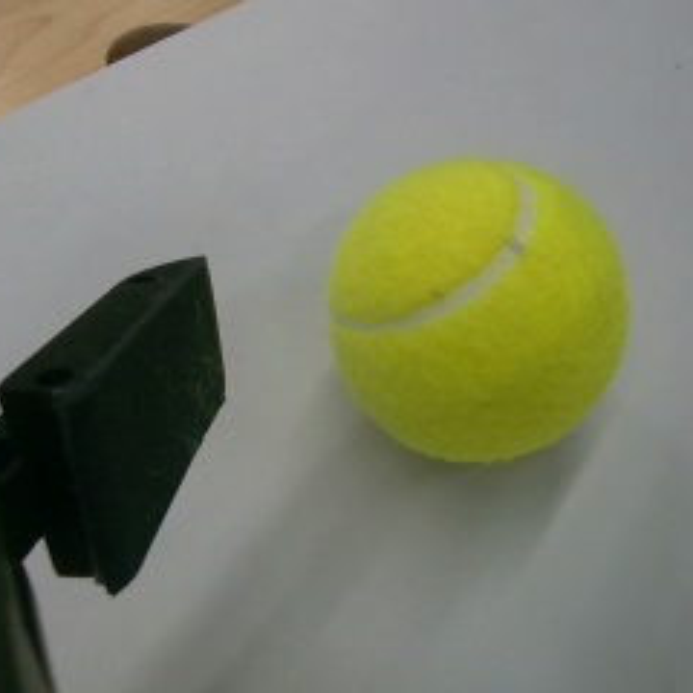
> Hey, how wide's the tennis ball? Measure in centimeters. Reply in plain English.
Something like 6.1 cm.
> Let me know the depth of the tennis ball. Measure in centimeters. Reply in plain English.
It's about 11.1 cm away.
